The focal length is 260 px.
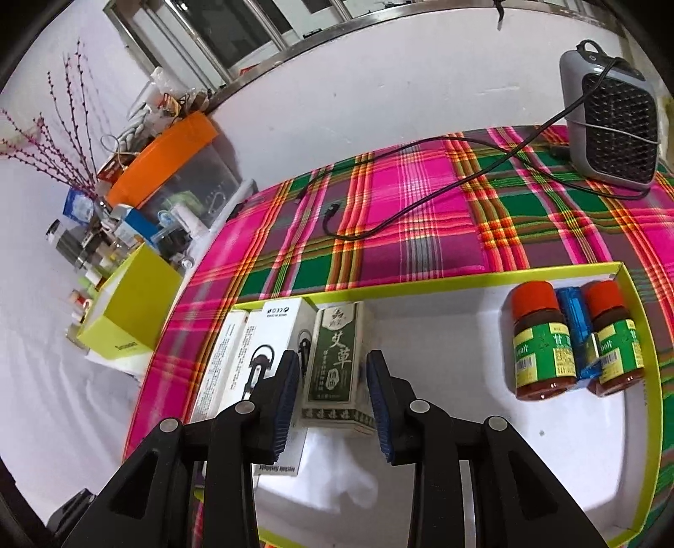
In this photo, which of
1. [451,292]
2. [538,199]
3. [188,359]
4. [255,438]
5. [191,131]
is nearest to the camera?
[255,438]

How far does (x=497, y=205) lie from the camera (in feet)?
0.59

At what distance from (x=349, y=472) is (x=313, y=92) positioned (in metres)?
0.57

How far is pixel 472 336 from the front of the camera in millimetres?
132

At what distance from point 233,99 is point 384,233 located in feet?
1.60

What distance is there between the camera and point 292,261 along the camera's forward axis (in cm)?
25.8

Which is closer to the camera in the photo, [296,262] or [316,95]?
[296,262]

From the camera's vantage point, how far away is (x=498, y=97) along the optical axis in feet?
1.06

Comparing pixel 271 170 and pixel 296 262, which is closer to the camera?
pixel 296 262

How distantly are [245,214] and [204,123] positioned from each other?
24.0 cm

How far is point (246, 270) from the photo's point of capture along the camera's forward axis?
0.29 metres

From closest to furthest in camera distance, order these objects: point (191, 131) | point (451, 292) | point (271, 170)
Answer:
point (451, 292)
point (191, 131)
point (271, 170)

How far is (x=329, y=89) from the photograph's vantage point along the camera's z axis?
393 millimetres

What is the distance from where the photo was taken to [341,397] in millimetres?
112

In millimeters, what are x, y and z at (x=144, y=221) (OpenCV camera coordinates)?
(-406, -145, 429)

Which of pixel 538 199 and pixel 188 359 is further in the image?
pixel 188 359

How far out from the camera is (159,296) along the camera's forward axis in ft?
1.09

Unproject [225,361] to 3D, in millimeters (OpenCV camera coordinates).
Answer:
(-75, 49, 162)

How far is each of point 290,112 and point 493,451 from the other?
1.906ft

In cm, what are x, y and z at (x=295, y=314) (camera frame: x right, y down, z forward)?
(-2.3, 1.4, 14.9)

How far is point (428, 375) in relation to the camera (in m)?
0.13

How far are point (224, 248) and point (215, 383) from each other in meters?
0.27

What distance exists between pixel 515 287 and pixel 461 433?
8.7 centimetres
